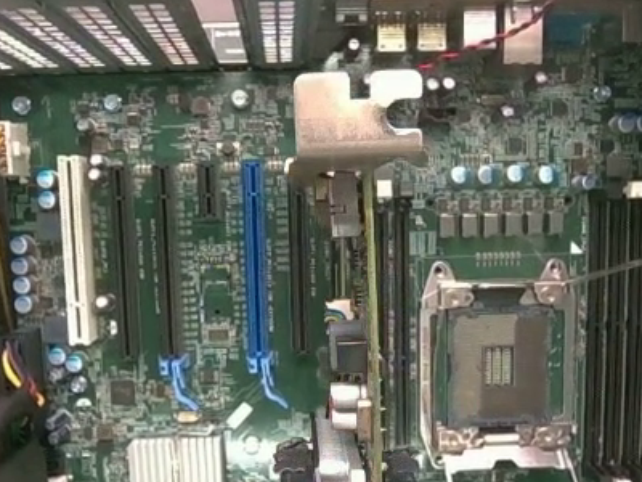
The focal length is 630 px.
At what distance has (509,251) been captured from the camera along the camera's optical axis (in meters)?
0.305

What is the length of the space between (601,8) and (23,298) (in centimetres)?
29.0

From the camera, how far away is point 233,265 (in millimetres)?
298

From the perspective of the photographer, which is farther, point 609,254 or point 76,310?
point 609,254

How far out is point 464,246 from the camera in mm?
303

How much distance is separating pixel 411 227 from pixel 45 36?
0.173 m

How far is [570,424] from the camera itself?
1.013 feet

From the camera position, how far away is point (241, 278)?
0.979ft

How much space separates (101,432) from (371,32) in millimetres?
225

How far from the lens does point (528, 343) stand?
30.6 cm

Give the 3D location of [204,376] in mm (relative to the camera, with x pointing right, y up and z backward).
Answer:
(-56, -65, -299)

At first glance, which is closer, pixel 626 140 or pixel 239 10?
pixel 239 10

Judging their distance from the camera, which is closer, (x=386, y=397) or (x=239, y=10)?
(x=239, y=10)

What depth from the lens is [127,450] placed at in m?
0.299

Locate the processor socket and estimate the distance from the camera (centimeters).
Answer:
[498, 357], 30.5 centimeters

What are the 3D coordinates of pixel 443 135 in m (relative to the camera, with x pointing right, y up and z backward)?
(0.057, 0.049, -0.301)

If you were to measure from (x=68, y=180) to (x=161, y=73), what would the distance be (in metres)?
0.065

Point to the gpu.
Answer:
(350, 288)

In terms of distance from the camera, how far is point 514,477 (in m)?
0.310
